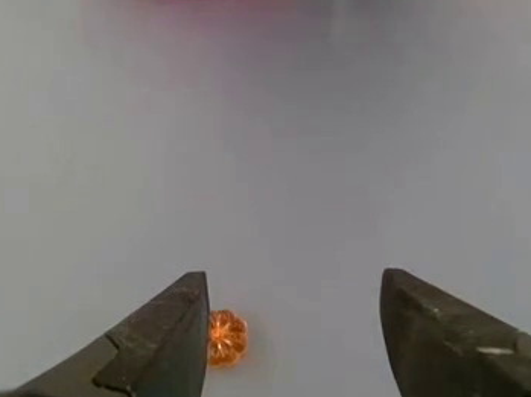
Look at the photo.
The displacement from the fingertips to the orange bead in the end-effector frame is 2 cm left, 6 cm down and 7 cm forward.
